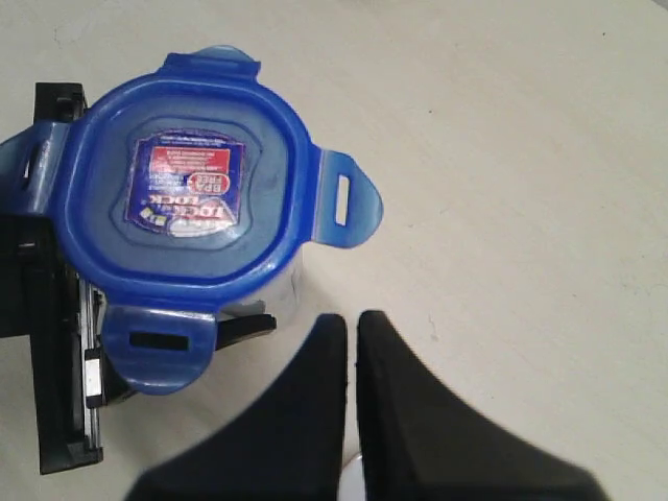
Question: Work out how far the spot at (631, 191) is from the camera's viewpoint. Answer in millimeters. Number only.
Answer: 369

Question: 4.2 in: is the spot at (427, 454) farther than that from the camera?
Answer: No.

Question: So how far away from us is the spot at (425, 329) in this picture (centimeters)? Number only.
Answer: 32.9

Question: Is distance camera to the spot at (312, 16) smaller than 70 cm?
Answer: Yes.

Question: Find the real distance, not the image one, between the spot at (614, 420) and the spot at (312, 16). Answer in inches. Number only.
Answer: 14.2

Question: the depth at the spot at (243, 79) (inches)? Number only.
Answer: 7.4

